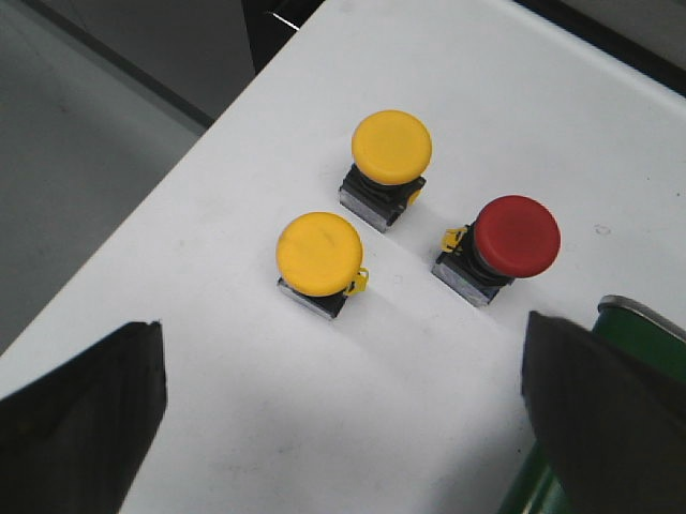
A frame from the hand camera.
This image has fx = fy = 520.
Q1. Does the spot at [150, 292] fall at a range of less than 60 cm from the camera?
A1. Yes.

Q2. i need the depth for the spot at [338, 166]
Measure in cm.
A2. About 32.3 cm.

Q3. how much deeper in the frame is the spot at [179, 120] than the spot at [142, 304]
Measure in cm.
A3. About 88.5 cm.

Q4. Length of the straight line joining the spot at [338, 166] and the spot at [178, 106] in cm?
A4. About 92.8 cm.

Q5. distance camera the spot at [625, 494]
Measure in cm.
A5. About 7.4 cm.

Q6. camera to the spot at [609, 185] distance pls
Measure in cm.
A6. About 32.6 cm.

